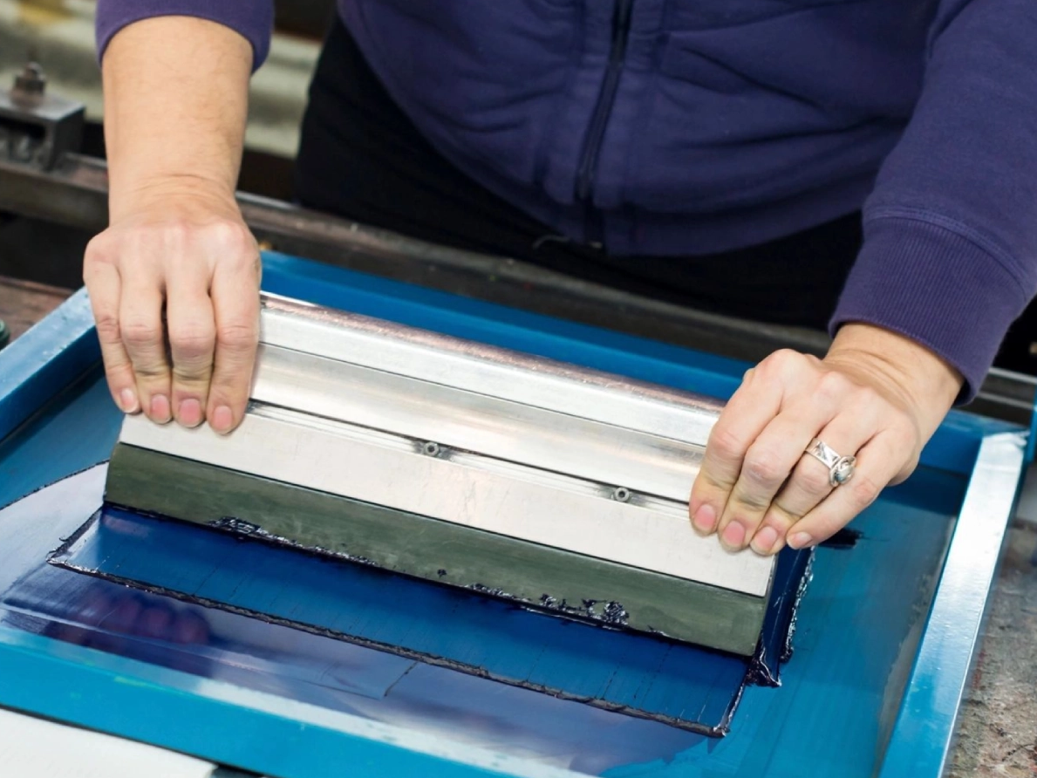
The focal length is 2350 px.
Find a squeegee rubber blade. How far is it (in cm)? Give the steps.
Location: (434, 550)
Opposite edges: (111, 471), (758, 630)
Apparent size = √((758 - 111)² + (630 - 471)²) = 666 px
Physical size ≈ 34.6 cm
Depth = focal length × physical size / apparent size = 2350 × 34.6 / 666 = 122.1 cm
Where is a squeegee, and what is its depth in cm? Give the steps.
Location: (460, 475)
Opposite edges: (132, 417), (774, 560)
Apparent size = √((774 - 132)² + (560 - 417)²) = 658 px
Physical size ≈ 34.0 cm
Depth = focal length × physical size / apparent size = 2350 × 34.0 / 658 = 121.4 cm
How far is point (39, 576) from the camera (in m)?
1.171
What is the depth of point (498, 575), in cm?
121.5
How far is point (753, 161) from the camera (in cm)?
145.9
